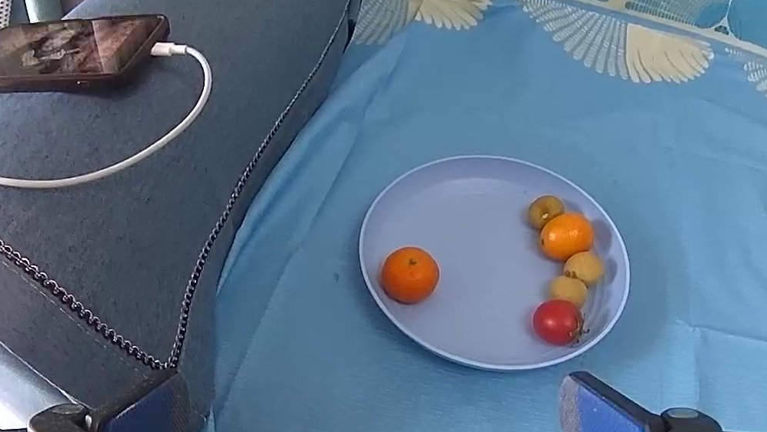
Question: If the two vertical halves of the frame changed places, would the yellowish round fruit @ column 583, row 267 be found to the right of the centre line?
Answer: no

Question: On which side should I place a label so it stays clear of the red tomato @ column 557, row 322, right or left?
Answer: left

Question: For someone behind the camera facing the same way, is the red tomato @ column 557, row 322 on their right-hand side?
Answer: yes

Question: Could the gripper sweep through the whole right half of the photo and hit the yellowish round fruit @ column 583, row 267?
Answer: yes

